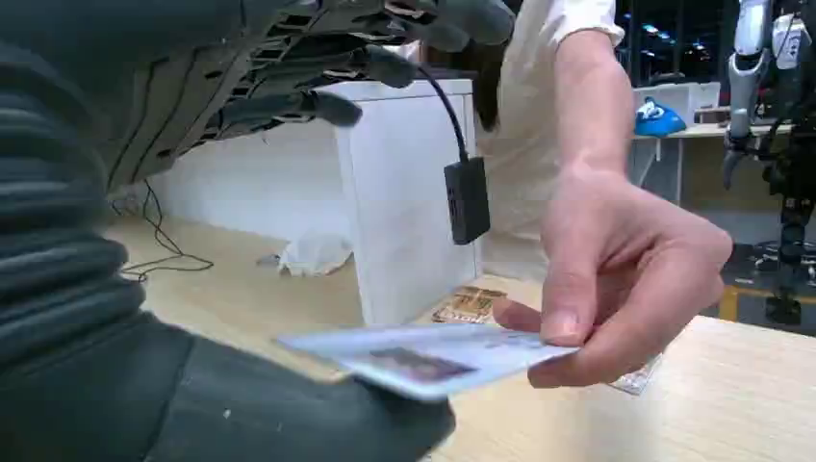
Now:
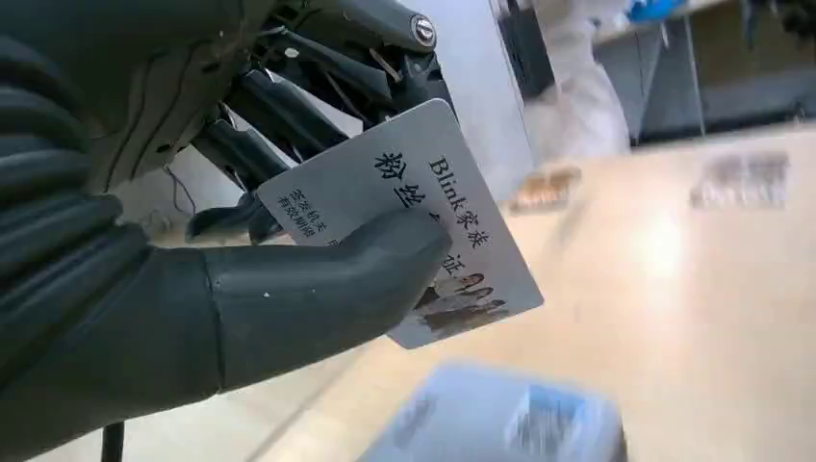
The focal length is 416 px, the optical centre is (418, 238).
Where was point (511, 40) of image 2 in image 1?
[452, 191]
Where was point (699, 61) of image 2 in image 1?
[684, 182]
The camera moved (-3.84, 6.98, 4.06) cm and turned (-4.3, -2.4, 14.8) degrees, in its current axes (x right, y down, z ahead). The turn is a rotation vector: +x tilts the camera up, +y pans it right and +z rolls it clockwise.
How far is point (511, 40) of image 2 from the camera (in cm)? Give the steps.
In image 1: (452, 191)
Lens distortion: small
Without the rotation = (452, 191) rotated by (4.3, 2.4, -14.8) degrees = (453, 150)
Shift in y = 150 - 40 = 110 px
Pixels from centre = 150 - 238 = -88 px
Depth = (focal length × move down - pixels from centre × move ahead) / shift = (416 × 6.98 - (-88) × 4.06) / 110 = (2903.68 - (-357.28)) / 110 = 3260.96 / 110 = 29.6 cm
